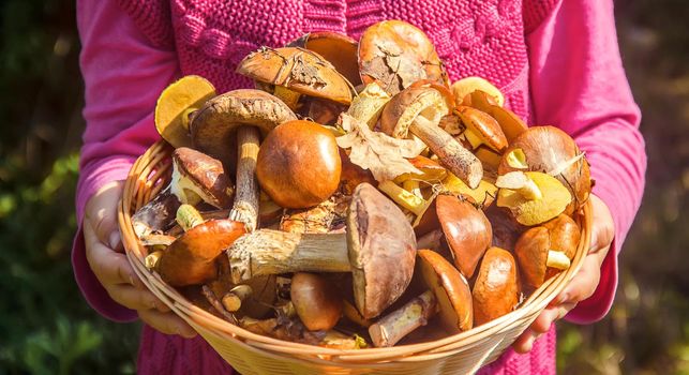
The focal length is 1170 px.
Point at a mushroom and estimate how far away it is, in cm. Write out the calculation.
Position in the image: (341, 252)
Endpoints: (227, 254), (414, 248)
Span in the image = √((414 - 227)² + (254 - 248)²) = 187 px
Real span ≈ 13.2 cm
Depth = focal length · real span / span in the image = 1170 · 13.2 / 187 = 82.6 cm
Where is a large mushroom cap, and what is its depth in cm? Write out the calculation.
Position in the image: (378, 250)
Endpoints: (374, 188), (382, 311)
Span in the image = √((382 - 374)² + (311 - 188)²) = 123 px
Real span ≈ 8.6 cm
Depth = focal length · real span / span in the image = 1170 · 8.6 / 123 = 81.8 cm
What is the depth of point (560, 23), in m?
1.124
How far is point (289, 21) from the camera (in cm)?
103.5
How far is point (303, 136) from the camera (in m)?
0.892
